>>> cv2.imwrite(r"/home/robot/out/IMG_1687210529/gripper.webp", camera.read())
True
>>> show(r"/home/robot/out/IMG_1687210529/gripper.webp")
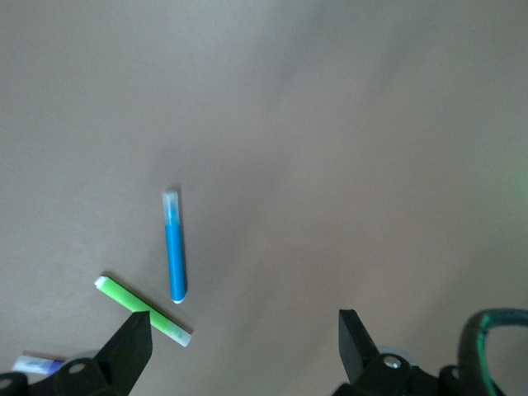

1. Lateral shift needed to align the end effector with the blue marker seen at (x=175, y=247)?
8.5 centimetres to the left.
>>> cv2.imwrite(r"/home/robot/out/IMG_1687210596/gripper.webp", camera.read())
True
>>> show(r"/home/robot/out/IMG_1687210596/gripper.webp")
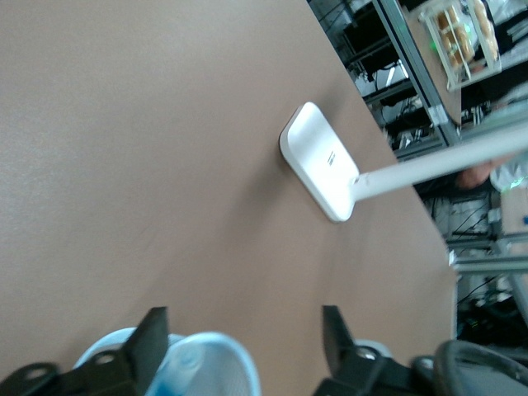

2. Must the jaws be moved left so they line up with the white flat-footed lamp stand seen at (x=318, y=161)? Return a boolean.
False
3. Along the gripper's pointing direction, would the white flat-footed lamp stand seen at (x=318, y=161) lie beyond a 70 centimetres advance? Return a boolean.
False
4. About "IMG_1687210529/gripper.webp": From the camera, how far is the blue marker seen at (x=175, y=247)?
34.3 centimetres.
